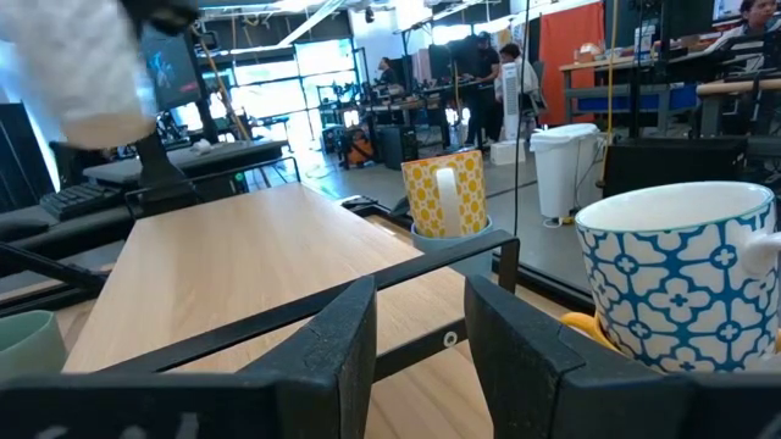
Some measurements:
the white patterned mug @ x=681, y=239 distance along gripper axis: 6cm
